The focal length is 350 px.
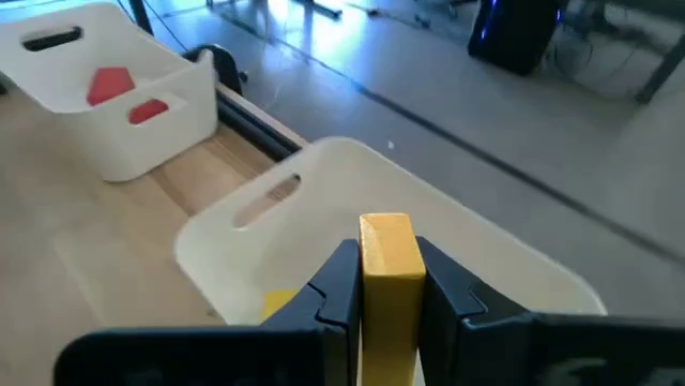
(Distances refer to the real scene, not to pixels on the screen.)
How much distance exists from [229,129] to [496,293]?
0.36 meters

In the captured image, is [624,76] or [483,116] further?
[624,76]

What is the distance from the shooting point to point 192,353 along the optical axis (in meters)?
0.04

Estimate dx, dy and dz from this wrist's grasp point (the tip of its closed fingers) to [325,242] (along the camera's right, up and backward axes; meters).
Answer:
(-0.030, -0.021, -0.171)

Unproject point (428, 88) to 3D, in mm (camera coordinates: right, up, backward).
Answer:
(499, 667, -2194)

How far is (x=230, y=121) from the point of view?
37.2 cm

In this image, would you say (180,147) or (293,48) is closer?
(180,147)

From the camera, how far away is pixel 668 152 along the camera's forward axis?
1945 mm

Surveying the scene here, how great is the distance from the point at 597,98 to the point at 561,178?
98.0 centimetres

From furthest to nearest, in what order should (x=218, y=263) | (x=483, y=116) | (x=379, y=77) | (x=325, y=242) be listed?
1. (x=379, y=77)
2. (x=483, y=116)
3. (x=325, y=242)
4. (x=218, y=263)

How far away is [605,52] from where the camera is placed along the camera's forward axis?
229.7cm

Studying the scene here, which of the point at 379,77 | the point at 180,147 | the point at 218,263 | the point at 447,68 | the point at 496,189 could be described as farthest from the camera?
the point at 447,68

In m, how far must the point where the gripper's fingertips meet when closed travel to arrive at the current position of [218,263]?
0.14

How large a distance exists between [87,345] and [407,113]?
2057 mm

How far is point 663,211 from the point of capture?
1.64m

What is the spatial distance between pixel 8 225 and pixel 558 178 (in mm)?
1968

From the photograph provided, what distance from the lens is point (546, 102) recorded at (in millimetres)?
2186

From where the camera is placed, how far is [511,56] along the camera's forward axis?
2343 mm

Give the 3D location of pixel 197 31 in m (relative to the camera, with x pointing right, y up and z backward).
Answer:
(-1.102, 1.173, -2.490)

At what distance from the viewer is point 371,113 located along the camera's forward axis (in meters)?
1.98

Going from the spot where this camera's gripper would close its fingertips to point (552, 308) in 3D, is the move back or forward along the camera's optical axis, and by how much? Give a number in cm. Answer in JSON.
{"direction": "forward", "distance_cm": 8.3}

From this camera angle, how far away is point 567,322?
0.118ft

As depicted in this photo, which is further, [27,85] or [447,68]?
[447,68]

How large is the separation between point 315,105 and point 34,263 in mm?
1818

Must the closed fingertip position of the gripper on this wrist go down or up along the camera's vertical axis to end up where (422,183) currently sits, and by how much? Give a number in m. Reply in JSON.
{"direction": "up", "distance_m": 0.025}

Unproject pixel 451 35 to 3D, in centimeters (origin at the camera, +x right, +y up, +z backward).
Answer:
(81.4, 126.8, -277.5)

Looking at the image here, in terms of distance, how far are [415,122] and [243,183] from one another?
1.73m
